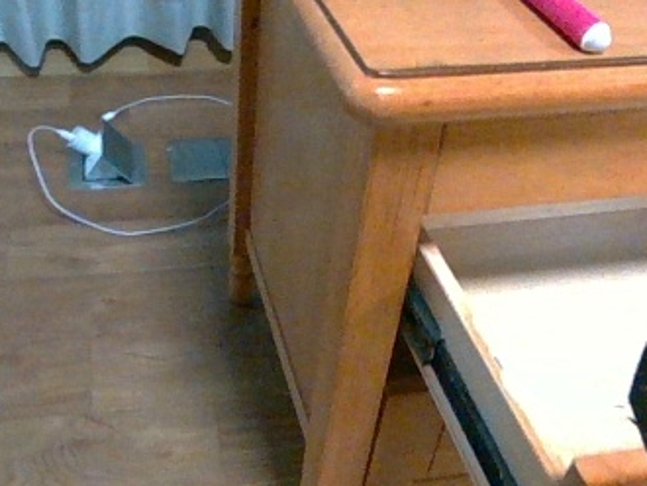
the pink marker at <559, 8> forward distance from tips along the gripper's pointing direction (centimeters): 31.5
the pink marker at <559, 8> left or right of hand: right
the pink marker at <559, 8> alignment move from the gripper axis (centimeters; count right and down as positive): (16.0, 3.1)
